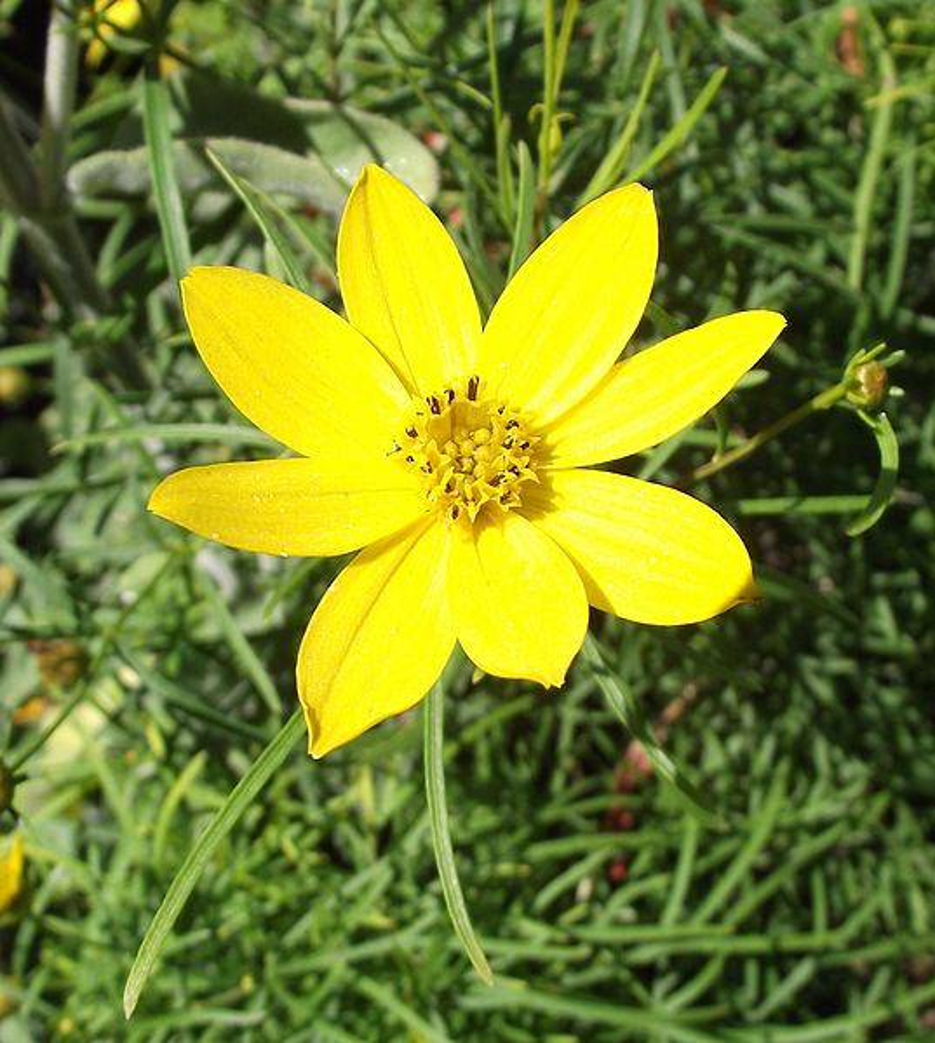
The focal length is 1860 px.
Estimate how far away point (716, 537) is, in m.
0.136
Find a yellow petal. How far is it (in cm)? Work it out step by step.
Position in the image: (291, 504)
Opposite edges: (148, 504), (423, 504)
Span in the image = 423 - 148 = 275 px
True span ≈ 2.1 cm
Distance from the camera = focal length × true span / span in the image = 1860 × 2.1 / 275 = 14.2 cm
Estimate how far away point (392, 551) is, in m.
0.144
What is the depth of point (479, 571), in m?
0.144
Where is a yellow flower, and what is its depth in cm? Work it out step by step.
Position in the image: (464, 448)
Opposite edges: (155, 490), (761, 354)
Span in the image = √((761 - 155)² + (490 - 354)²) = 621 px
True span ≈ 4.8 cm
Distance from the camera = focal length × true span / span in the image = 1860 × 4.8 / 621 = 14.4 cm
